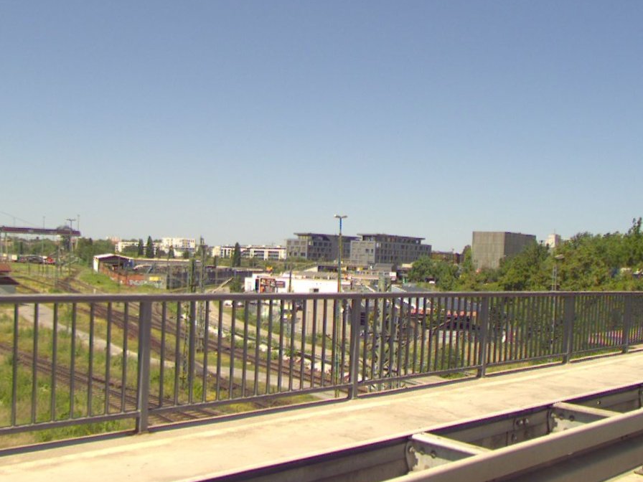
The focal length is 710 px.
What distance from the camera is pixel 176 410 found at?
145 feet

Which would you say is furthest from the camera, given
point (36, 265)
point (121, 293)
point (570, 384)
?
point (36, 265)

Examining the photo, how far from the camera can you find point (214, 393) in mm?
49821

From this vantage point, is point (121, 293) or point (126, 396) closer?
point (121, 293)

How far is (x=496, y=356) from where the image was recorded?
867 cm

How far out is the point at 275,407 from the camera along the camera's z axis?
155ft

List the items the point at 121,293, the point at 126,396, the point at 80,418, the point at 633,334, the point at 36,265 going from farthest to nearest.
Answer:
1. the point at 36,265
2. the point at 126,396
3. the point at 80,418
4. the point at 633,334
5. the point at 121,293

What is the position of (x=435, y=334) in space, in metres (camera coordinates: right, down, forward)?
(1.21, 0.97, 7.77)

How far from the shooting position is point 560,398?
745 cm

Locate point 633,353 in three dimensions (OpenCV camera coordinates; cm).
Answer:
(494, 174, 1183)

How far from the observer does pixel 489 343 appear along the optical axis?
8567mm

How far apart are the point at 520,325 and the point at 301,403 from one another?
131 feet

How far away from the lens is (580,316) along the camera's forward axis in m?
10.4

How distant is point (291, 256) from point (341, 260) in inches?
819

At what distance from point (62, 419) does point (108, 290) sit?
116 ft

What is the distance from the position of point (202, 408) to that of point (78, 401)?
8085 mm

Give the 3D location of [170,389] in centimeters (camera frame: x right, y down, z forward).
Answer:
(-1092, 1027, 5013)

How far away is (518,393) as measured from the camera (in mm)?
7520

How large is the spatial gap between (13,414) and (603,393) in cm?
3518

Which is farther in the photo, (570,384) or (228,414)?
(228,414)

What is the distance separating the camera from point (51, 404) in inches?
1536

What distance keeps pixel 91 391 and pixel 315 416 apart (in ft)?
47.3

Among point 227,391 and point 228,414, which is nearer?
point 228,414
